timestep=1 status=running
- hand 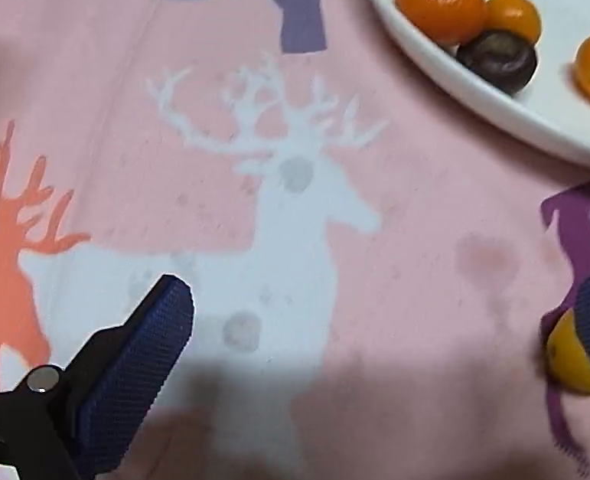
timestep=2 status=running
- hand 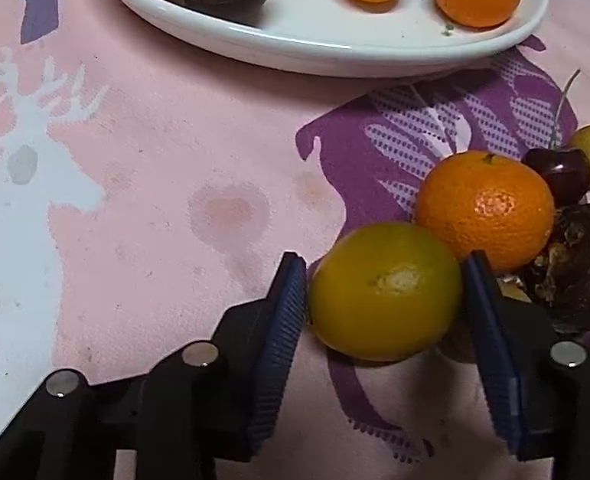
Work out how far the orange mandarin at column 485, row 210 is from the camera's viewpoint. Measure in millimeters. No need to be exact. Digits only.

123

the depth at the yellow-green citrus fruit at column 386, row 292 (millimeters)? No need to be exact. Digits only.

111

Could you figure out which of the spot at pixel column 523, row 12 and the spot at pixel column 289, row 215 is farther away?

spot at pixel column 523, row 12

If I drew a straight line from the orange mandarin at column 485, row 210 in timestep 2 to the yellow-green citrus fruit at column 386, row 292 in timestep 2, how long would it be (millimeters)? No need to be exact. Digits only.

39

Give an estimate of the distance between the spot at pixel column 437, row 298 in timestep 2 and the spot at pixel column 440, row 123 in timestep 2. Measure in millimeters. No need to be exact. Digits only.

94

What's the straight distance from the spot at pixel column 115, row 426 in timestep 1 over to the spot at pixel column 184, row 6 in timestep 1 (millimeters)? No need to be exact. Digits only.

225

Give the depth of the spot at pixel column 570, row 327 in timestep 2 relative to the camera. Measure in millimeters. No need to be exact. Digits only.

122

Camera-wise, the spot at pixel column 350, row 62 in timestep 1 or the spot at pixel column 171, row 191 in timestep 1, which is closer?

spot at pixel column 171, row 191 in timestep 1

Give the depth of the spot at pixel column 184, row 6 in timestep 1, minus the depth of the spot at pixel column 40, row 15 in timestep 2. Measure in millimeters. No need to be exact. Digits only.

44

